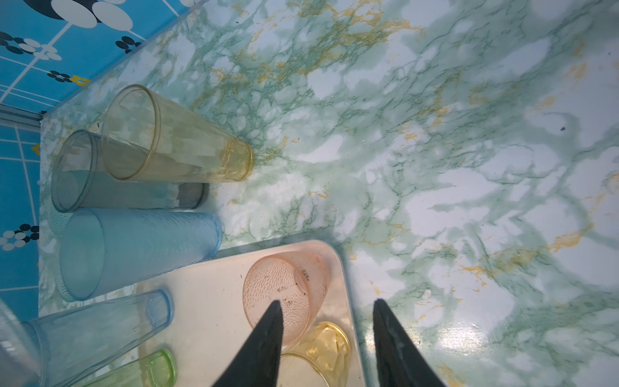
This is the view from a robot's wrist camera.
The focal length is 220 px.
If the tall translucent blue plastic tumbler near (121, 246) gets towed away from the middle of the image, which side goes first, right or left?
left

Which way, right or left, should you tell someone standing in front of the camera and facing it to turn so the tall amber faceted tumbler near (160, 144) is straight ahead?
right

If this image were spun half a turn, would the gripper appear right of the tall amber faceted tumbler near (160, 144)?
no

